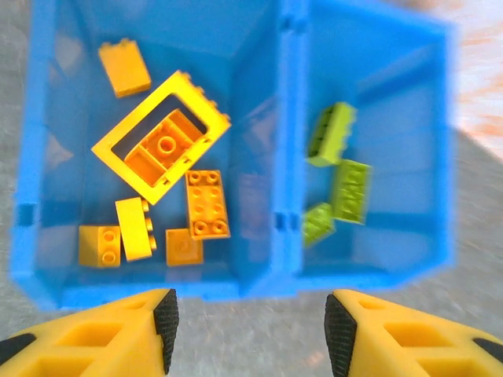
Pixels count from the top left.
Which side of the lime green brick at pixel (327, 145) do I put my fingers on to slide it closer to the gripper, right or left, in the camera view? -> Right.
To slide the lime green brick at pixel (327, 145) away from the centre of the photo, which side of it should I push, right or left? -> Left.
